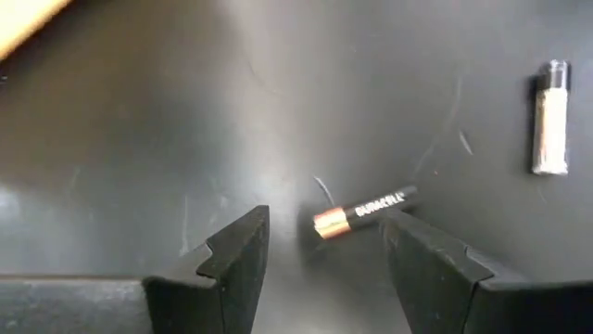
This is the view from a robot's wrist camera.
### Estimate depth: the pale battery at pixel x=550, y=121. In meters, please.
The camera is 0.127 m from the pale battery at pixel x=550, y=121.

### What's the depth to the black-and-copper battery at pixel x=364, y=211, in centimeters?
Depth: 13.6 cm.

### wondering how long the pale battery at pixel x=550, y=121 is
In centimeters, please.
It measures roughly 5.1 cm.

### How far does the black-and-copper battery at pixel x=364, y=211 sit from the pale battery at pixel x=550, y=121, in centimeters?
It's about 8.8 cm.

